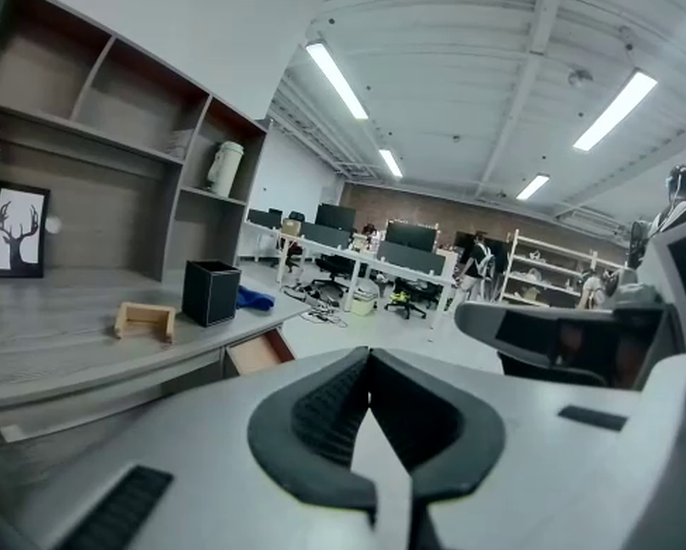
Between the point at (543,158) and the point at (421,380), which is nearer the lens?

Closer: the point at (421,380)

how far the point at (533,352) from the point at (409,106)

My estimate is 3.2 m.

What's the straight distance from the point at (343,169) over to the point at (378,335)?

Somewhere around 4.2 m.

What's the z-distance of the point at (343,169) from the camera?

Its depth is about 4.8 m.

